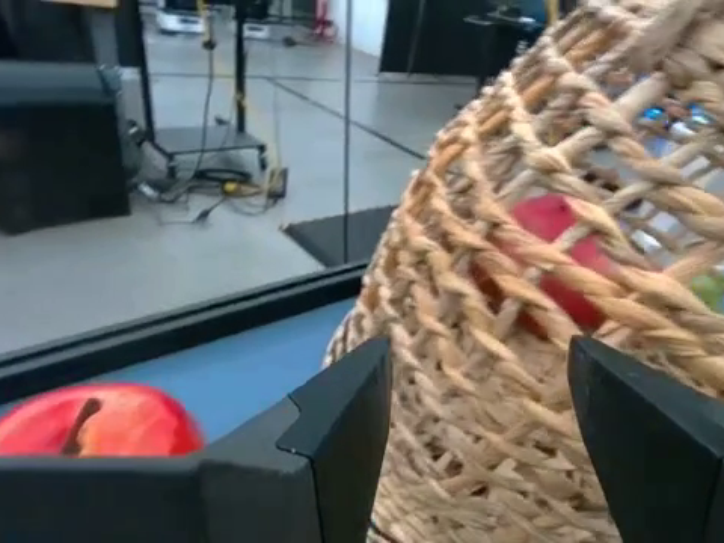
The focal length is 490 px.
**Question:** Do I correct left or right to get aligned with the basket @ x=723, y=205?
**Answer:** right

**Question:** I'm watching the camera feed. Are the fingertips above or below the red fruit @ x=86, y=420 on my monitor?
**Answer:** Above

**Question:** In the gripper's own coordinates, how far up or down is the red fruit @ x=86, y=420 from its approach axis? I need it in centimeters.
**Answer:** down 4.0

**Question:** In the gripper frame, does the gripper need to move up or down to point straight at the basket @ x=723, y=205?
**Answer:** up

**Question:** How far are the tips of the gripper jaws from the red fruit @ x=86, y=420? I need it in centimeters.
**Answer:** 13.0

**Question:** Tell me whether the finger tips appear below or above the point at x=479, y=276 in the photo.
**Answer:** Below

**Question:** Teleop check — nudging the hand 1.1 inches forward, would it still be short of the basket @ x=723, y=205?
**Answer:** No

